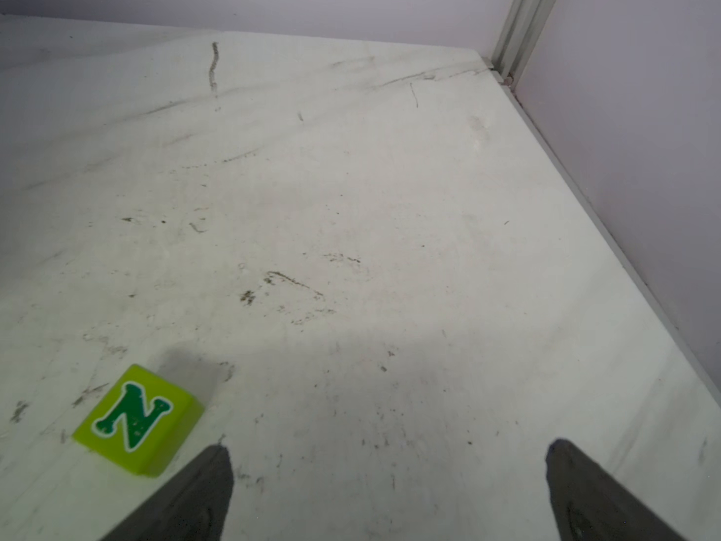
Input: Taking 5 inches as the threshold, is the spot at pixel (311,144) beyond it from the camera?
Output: yes
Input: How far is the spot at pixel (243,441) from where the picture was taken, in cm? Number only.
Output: 14.7
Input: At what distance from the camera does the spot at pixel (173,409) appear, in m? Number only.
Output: 0.135
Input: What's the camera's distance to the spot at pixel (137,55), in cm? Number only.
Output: 29.0
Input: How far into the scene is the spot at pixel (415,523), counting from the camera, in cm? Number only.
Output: 13.7
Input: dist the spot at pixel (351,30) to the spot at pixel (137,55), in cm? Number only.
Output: 20.7
